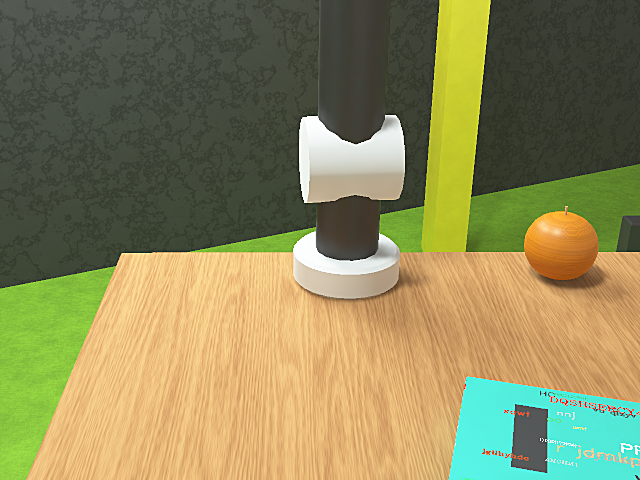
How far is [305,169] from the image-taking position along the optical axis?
815 millimetres

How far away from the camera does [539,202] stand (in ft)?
11.98

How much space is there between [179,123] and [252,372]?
90.57 inches

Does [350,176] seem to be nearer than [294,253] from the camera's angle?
Yes

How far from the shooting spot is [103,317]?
0.80 metres

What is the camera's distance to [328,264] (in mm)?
832

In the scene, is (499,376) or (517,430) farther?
(499,376)

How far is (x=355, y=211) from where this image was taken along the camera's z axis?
2.686 feet

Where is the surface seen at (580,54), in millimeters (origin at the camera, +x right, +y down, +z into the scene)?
(1175, -837, 3688)

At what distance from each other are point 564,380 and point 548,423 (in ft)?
0.39

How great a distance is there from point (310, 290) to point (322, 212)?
8.2 cm

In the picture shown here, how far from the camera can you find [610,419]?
607 mm

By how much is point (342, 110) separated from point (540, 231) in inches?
10.00

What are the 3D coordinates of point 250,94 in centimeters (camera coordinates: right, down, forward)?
(-25.5, -53.3, 299.6)

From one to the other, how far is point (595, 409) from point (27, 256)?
2.53 m

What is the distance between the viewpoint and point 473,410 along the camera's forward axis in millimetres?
615

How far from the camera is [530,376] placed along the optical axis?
0.72 metres

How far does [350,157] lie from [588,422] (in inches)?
12.94

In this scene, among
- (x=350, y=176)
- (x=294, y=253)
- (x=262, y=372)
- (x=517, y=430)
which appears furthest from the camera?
(x=294, y=253)

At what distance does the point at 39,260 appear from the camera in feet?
9.37

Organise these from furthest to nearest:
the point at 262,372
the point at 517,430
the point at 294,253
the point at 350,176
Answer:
the point at 294,253 > the point at 350,176 > the point at 262,372 > the point at 517,430

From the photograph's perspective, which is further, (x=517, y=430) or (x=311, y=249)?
(x=311, y=249)

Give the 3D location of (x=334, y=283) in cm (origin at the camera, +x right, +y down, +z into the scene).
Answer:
(1.5, 4.4, 82.7)
